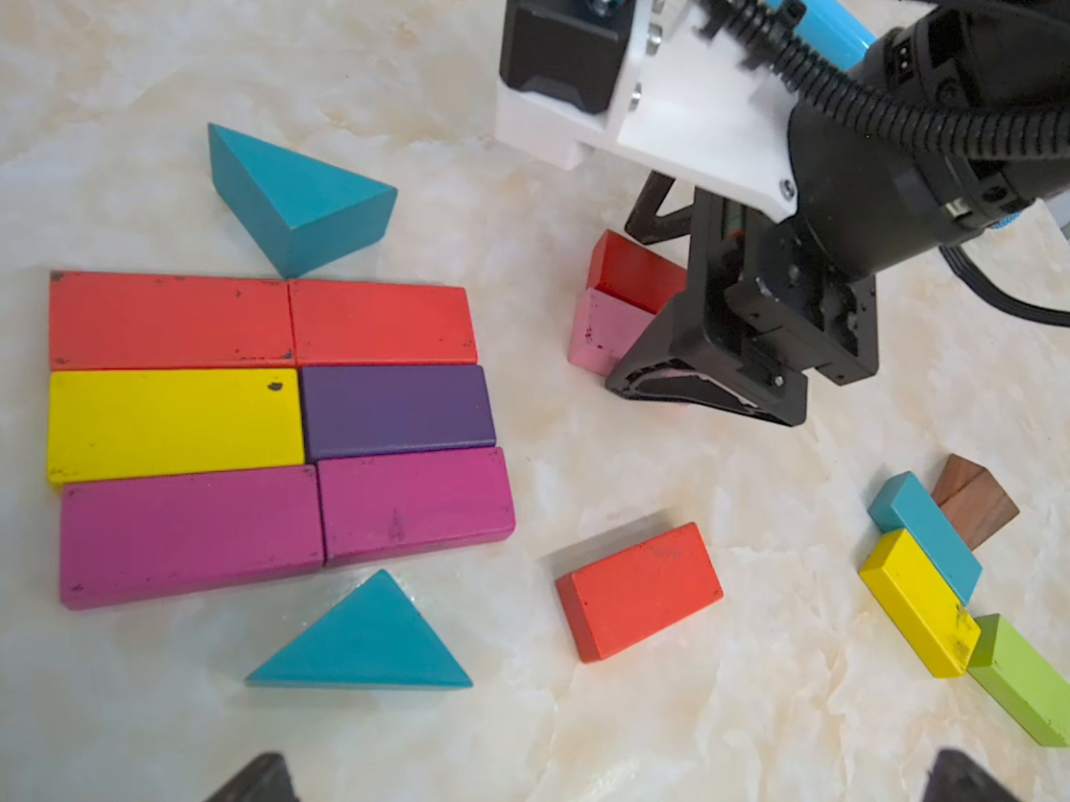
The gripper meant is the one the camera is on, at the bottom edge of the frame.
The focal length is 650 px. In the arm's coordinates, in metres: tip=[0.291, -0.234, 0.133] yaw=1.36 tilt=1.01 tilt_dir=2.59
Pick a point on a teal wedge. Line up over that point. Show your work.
Teal wedge: pixel (300, 194)
Spot straight below the gripper: (420, 775)
Offset right in the image ≈ -0.065 m
Offset up in the image ≈ 0.158 m
Image right, in the arm's axes = (cos(yaw), sin(yaw)) = (cos(1.36), sin(1.36)) = (0.209, 0.978)
Image up, in the arm's axes = (-sin(yaw), cos(yaw)) = (-0.978, 0.209)
Move = offset right · image right + offset up · image up = -0.065 · (0.209, 0.978) + 0.158 · (-0.978, 0.209) = (-0.168, -0.031) m
Goal = tip + move = (0.291, -0.234) + (-0.168, -0.031) = (0.123, -0.265) m
Distance to move = √((-0.168)² + (-0.031)²) = 0.171 m
Already lined up (within 0.02 m)? 0.171 ≥ 0.02, so no
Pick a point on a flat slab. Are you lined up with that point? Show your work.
Flat slab: pixel (280, 425)
Spot straight below the gripper: (420, 775)
Offset right in the image ≈ -0.057 m
Offset up in the image ≈ 0.088 m
Image right, in the arm's axes = (cos(yaw), sin(yaw)) = (cos(1.36), sin(1.36)) = (0.209, 0.978)
Image up, in the arm's axes = (-sin(yaw), cos(yaw)) = (-0.978, 0.209)
Move = offset right · image right + offset up · image up = -0.057 · (0.209, 0.978) + 0.088 · (-0.978, 0.209) = (-0.098, -0.037) m
Goal = tip + move = (0.291, -0.234) + (-0.098, -0.037) = (0.193, -0.271) m
Distance to move = √((-0.098)² + (-0.037)²) = 0.105 m
Lined up (within 0.02 m)? 0.105 ≥ 0.02, so no
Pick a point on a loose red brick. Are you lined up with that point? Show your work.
Loose red brick: pixel (637, 593)
Spot straight below the gripper: (420, 775)
Offset right in the image ≈ 0.067 m
Offset up in the image ≈ 0.054 m
Image right, in the arm's axes = (cos(yaw), sin(yaw)) = (cos(1.36), sin(1.36)) = (0.209, 0.978)
Image up, in the arm's axes = (-sin(yaw), cos(yaw)) = (-0.978, 0.209)
Move = offset right · image right + offset up · image up = 0.067 · (0.209, 0.978) + 0.054 · (-0.978, 0.209) = (-0.039, 0.077) m
Goal = tip + move = (0.291, -0.234) + (-0.039, 0.077) = (0.252, -0.157) m
Distance to move = √((-0.039)² + 0.077²) = 0.086 m
Lined up (within 0.02 m)? 0.086 ≥ 0.02, so no
